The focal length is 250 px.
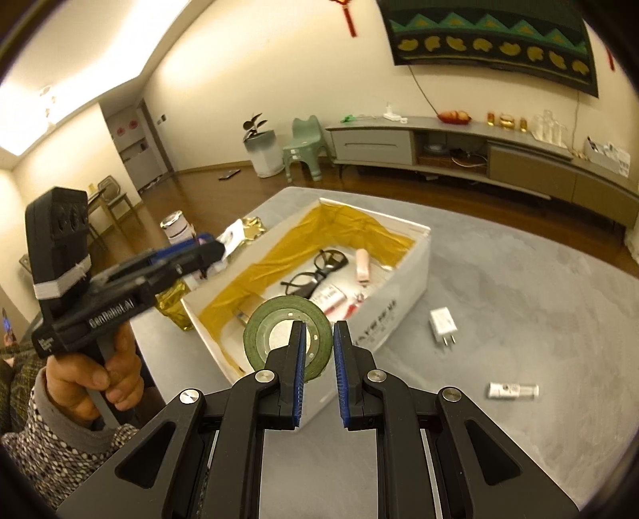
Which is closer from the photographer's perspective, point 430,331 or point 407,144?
point 430,331

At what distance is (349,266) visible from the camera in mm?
463

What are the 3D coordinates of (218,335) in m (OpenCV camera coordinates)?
(-0.166, 0.121, 0.381)

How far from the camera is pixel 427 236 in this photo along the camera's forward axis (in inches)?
11.88

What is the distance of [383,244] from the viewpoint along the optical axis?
394 mm

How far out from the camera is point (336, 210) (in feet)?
1.408

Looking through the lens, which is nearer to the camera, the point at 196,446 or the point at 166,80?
the point at 196,446

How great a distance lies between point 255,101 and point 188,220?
4.679 feet

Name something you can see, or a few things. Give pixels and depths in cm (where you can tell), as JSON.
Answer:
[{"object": "white plug", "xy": [443, 325], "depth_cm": 30.1}, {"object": "blurry white stick", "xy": [513, 390]}, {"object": "small tube", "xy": [362, 266], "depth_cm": 41.2}, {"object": "green tape roll", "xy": [259, 335], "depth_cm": 12.4}]

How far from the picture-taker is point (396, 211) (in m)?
0.570

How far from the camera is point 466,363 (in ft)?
0.880

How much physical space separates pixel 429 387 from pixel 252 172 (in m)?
2.847

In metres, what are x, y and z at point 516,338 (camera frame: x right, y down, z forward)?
(0.294, 0.109, 0.262)

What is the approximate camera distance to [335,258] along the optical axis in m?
0.483

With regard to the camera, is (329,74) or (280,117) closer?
(329,74)

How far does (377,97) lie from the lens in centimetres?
148.6

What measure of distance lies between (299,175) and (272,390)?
7.447 feet

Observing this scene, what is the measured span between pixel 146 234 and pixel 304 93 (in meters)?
2.295
